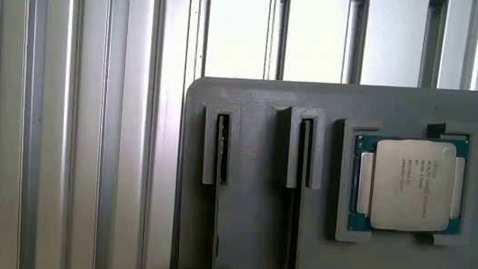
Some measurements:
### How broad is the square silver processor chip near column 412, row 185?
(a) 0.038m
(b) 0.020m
(a)

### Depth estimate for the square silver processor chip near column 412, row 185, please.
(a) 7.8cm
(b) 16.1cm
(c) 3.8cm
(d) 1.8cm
(b)

